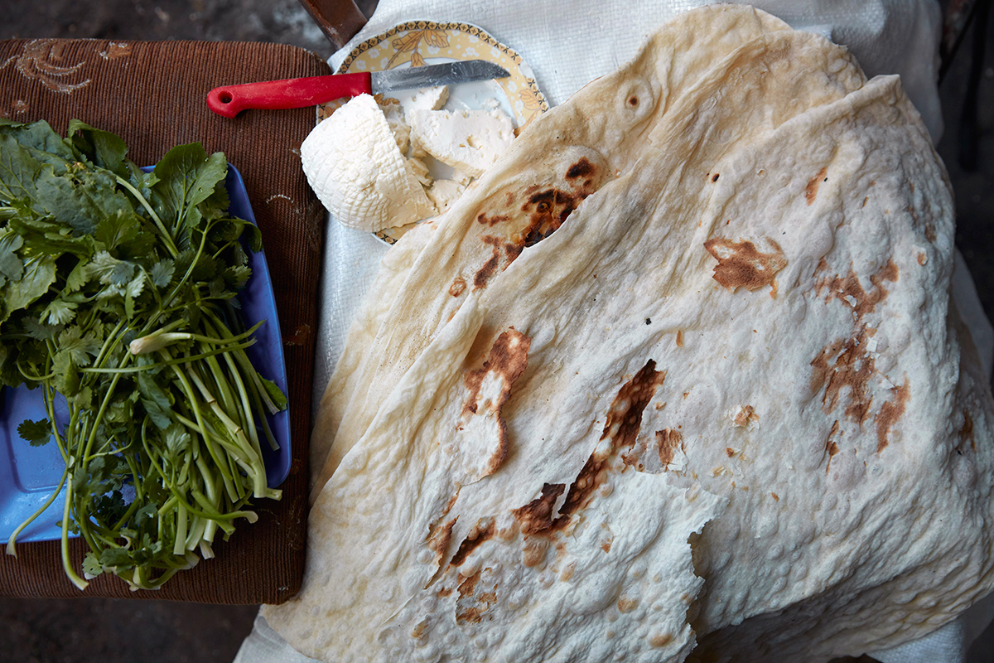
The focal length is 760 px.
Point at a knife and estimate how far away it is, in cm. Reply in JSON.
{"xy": [344, 86], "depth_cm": 54.2}
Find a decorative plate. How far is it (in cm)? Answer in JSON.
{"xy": [446, 50], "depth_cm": 56.2}
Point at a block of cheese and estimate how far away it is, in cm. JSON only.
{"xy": [461, 136], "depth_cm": 53.7}
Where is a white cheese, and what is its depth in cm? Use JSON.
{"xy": [363, 170], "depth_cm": 50.5}
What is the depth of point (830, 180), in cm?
46.2
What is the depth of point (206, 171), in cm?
47.1
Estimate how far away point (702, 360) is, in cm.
46.1
